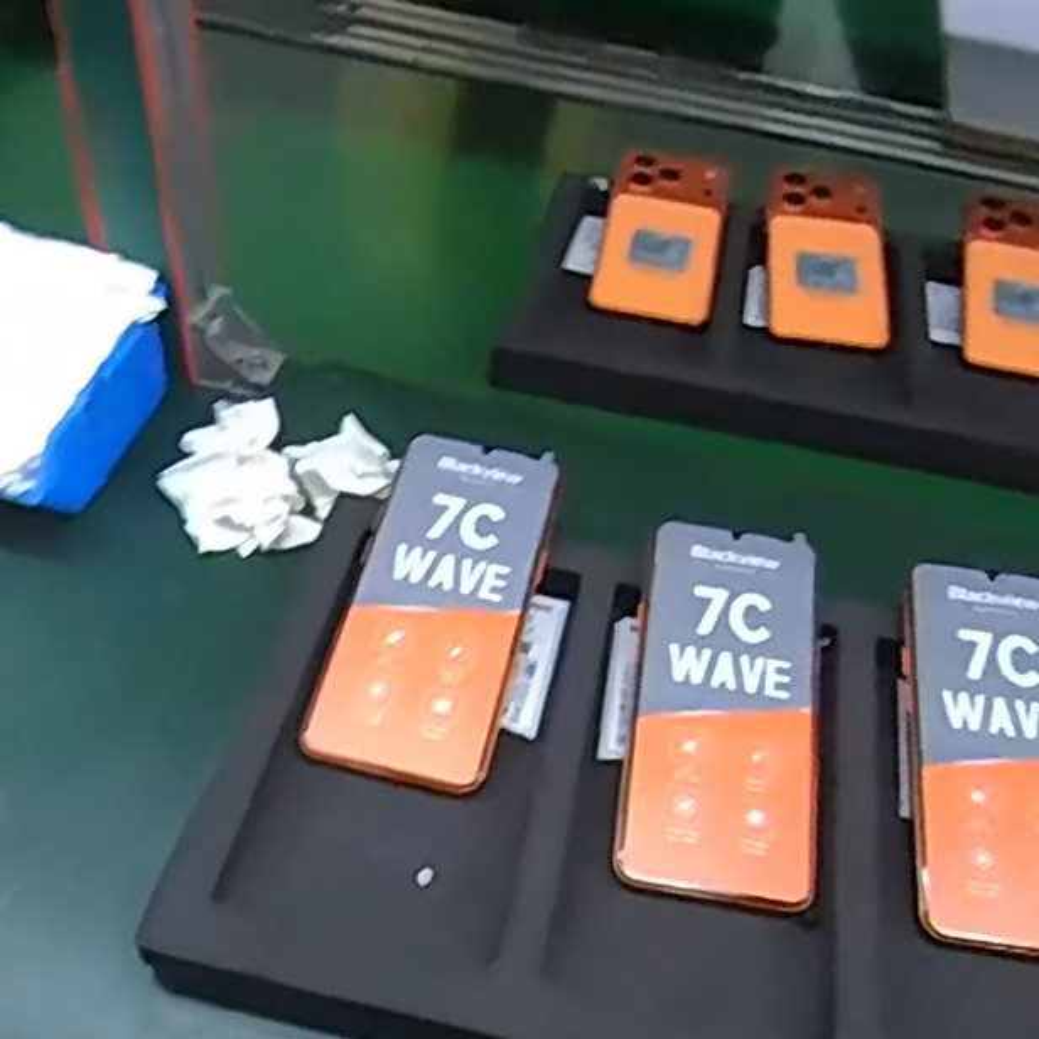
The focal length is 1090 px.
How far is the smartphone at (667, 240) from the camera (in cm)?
71.8
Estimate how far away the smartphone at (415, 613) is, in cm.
47.7
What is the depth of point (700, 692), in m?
0.45
